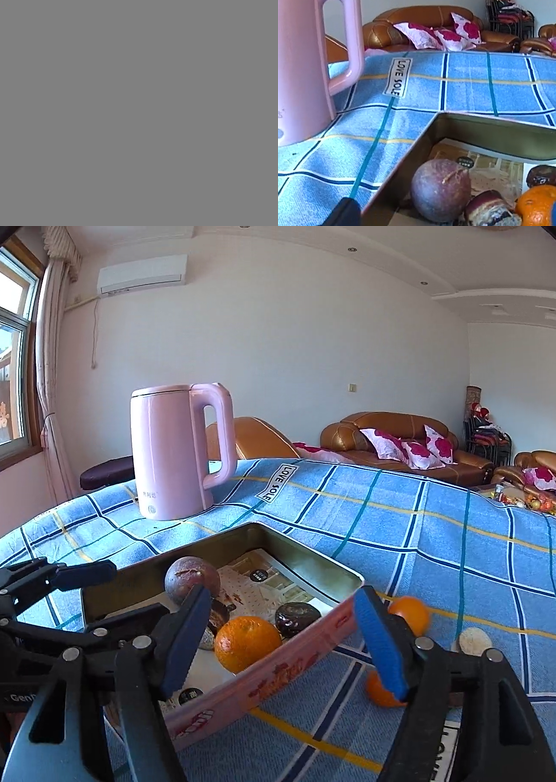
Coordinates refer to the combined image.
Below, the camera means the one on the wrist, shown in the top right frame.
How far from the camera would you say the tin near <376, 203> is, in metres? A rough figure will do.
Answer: ~0.15 metres
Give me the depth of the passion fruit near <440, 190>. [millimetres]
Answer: ~161 millimetres
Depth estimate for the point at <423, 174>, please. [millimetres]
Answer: ~171 millimetres
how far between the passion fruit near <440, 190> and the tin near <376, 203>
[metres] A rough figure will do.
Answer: ~0.04 metres
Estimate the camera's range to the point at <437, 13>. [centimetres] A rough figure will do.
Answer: ~295 centimetres
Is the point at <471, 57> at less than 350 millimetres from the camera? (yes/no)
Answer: No
